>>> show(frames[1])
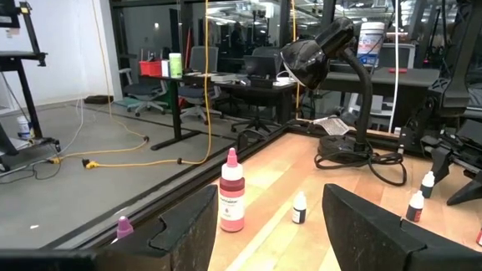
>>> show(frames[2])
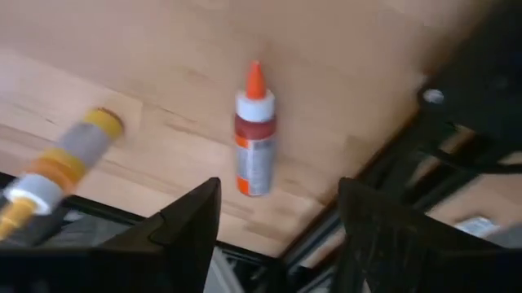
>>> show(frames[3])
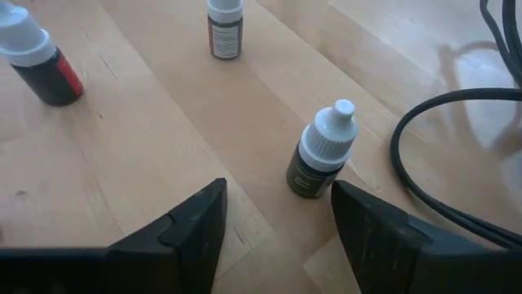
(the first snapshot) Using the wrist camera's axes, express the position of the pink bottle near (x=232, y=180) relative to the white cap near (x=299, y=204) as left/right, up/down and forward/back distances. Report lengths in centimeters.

left 9.5 / up 4.0 / back 4.1

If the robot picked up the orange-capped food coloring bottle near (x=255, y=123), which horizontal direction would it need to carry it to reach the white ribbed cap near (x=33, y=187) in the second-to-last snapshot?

left

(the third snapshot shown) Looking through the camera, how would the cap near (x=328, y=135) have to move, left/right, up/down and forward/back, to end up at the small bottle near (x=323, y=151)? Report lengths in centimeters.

left 0.1 / down 0.5 / forward 0.4

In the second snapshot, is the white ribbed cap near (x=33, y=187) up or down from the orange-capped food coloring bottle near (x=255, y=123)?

down

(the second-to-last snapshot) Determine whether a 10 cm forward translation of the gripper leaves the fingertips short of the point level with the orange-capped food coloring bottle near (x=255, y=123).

No.

